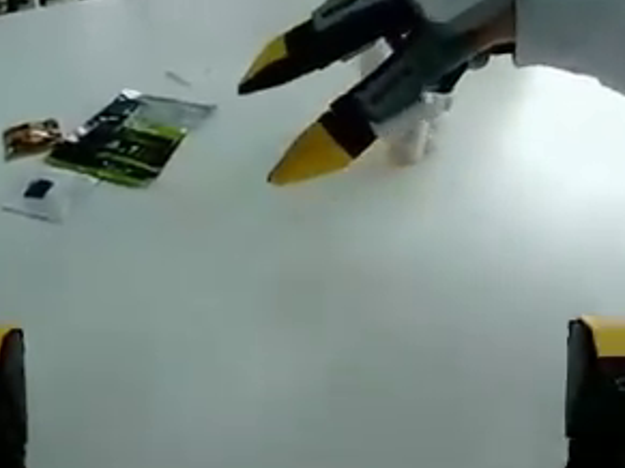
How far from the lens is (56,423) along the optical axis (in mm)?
194

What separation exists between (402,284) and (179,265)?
0.15 metres

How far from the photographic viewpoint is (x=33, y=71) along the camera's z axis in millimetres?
511

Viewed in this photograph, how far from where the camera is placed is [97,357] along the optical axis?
9.07 inches

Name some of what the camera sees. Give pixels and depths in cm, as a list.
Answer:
- white table (250,316): 26.9 cm

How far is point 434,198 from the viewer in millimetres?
377

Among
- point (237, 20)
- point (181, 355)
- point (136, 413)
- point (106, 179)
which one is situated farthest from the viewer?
point (237, 20)

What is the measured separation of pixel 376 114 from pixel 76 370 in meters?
0.22

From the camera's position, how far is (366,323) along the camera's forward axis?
0.27 m

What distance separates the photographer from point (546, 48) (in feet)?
0.70

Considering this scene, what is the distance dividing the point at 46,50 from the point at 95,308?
54.0 cm

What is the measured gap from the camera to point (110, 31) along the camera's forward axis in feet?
2.18

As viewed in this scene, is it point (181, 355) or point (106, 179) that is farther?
point (106, 179)

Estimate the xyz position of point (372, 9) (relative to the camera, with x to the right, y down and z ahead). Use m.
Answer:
(0.038, -0.136, 0.254)

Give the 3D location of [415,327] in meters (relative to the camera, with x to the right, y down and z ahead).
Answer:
(0.063, 0.059, 0.273)

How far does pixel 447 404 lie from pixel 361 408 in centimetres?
4.7

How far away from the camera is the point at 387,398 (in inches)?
9.21

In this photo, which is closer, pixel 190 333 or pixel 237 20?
pixel 190 333
